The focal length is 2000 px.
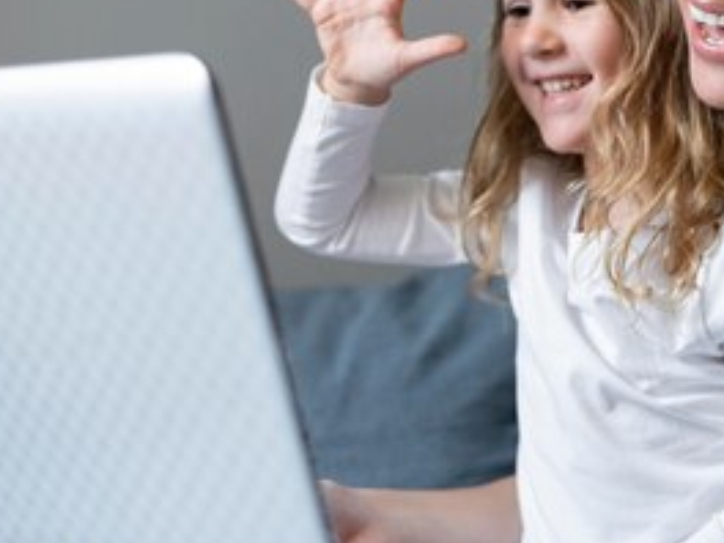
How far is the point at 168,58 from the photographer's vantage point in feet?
2.80

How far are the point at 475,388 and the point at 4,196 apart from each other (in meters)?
0.96

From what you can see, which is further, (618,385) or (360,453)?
(360,453)

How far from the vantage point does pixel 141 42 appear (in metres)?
2.07

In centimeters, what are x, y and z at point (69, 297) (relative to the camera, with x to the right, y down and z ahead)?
(-13, 1, 93)

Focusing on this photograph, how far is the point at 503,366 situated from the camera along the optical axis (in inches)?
73.1

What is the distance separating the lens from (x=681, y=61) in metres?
1.47

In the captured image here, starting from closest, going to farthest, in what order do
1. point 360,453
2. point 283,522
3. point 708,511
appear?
point 283,522 < point 708,511 < point 360,453

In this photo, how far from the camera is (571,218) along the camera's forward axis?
5.07 ft

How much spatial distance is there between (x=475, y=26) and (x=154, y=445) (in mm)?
1249

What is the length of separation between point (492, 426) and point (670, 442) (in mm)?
446

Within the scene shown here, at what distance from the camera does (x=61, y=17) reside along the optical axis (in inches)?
80.6

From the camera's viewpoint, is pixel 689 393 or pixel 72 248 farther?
pixel 689 393

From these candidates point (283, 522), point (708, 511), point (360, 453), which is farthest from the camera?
point (360, 453)

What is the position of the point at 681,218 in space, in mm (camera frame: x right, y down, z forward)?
(222, -37, 1386)

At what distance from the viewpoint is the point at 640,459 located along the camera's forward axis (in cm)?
141

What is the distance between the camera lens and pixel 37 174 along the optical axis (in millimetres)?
915

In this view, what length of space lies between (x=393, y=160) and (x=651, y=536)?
31.8 inches

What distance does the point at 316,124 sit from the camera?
154 centimetres

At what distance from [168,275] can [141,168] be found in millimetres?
49

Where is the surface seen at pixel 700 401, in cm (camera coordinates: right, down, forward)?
(24, 9, 139)

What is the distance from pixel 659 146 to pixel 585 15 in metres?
0.13

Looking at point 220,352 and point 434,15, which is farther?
point 434,15
